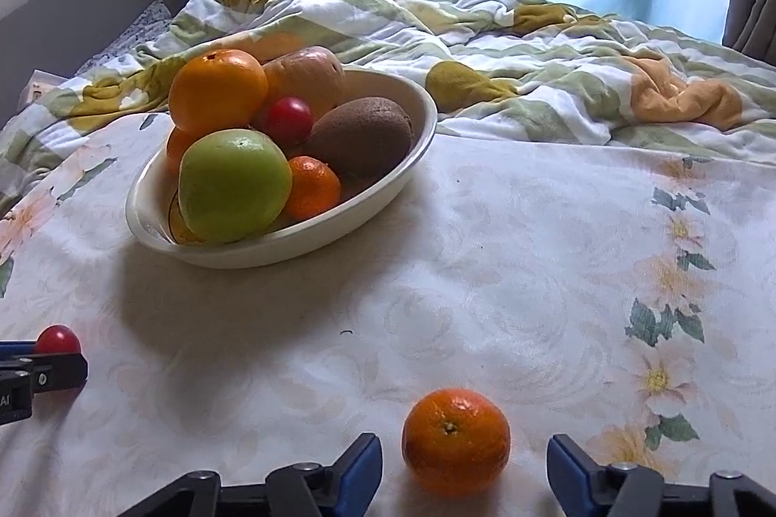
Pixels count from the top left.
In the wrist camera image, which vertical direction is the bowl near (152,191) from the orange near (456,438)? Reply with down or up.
up
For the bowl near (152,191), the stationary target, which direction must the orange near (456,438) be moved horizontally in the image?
left
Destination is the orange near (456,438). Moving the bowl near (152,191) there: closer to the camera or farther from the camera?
closer
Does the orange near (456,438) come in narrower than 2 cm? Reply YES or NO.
NO
